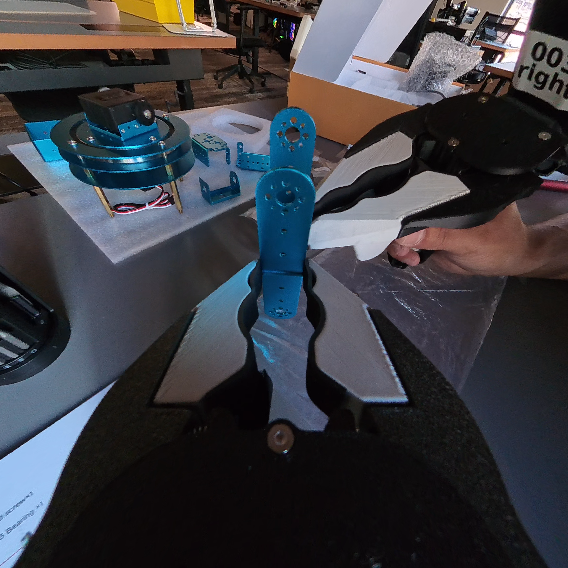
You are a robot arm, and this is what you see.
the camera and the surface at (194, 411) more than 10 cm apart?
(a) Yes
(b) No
(b)
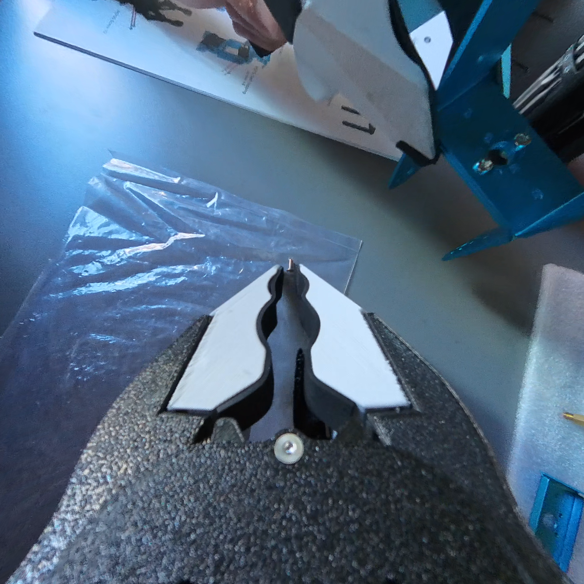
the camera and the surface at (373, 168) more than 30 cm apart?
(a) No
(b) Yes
(a)
